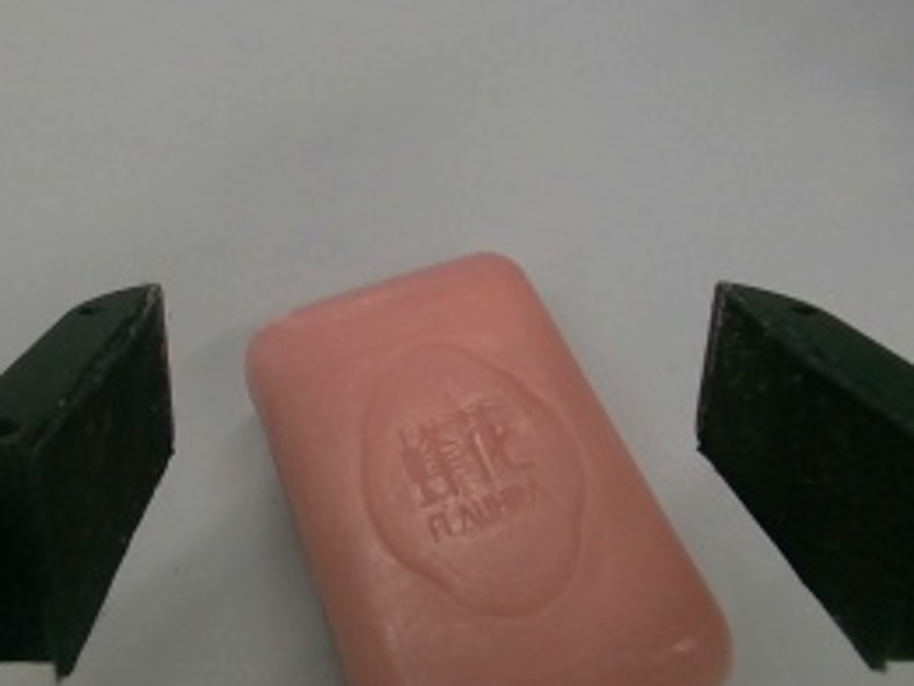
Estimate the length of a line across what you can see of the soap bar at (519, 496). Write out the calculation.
Physical span ≈ 5.0 cm
Edges: (313, 566), (632, 459)
Apparent span = √((632 - 313)² + (566 - 459)²) = 336 px
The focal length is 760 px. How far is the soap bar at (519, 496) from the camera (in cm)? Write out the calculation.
Distance from the camera = focal length · physical span / apparent span = 760 · 5.0 / 336 = 11.3 cm
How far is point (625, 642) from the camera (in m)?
0.102
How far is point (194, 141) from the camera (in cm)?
18.8
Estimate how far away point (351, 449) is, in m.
0.116
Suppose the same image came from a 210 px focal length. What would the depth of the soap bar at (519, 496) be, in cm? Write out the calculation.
Distance from the camera = focal length · physical span / apparent span = 210 · 5.0 / 336 = 3.1 cm
